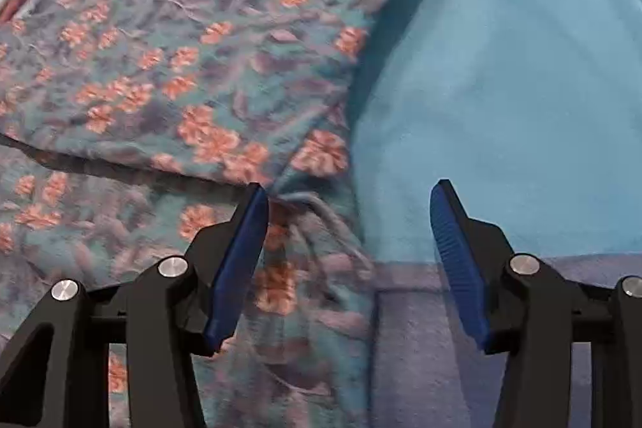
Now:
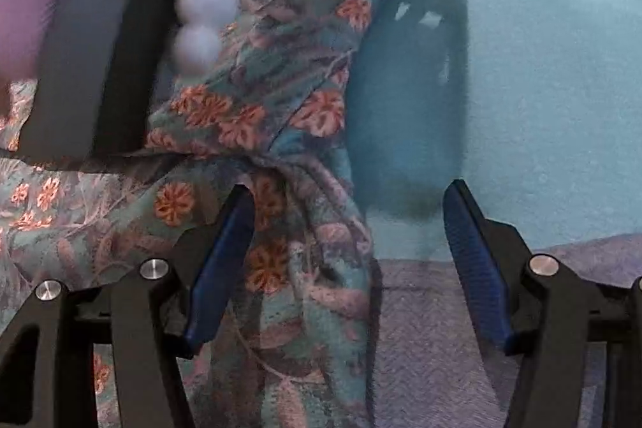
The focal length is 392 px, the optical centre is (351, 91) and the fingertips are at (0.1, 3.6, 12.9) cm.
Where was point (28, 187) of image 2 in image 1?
[33, 180]
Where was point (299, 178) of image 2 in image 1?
[303, 213]
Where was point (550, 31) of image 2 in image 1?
[543, 56]
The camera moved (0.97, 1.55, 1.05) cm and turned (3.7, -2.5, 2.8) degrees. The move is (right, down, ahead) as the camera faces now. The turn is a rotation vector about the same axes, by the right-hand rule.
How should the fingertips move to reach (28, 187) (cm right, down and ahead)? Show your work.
Match in image 1: (33, 180)
Lens distortion: too large to triangulate
Depth ≈ 16.7 cm
Right of the camera ≈ -19.0 cm
Down from the camera ≈ 5.7 cm
From the fingertips = (right, down, depth) - fingertips = (-19.0, 5.7, 16.7) - (0.1, 3.6, 12.9) = (-19.1, 2.1, 3.8) cm
Is that point where the fingertips would close? no
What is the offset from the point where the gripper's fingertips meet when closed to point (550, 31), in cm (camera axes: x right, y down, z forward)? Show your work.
Match in image 1: (543, 56)
Lens distortion: significant, but it mostly cancels in the depth
Without the rotation = (543, 56) rotated by (-3.7, 2.5, -2.8) degrees = (562, 71)
Disparity in y = 71 - 31 = 40 px
Pixels from centre = 71 - 91 = -20 px
Depth = (focal length × move down - pixels from centre × move ahead) / disparity = (392 × 1.55 - (-20) × 1.05) / 40 = (607.6 - (-21)) / 40 = 628.6 / 40 = 15.7 cm
Right of the camera ≈ 8.9 cm
Down from the camera ≈ -2.7 cm
From the fingertips = (right, down, depth) - fingertips = (8.9, -2.7, 15.7) - (0.1, 3.6, 12.9) = (8.8, -6.3, 2.8) cm
Is that point where the fingertips would close? no
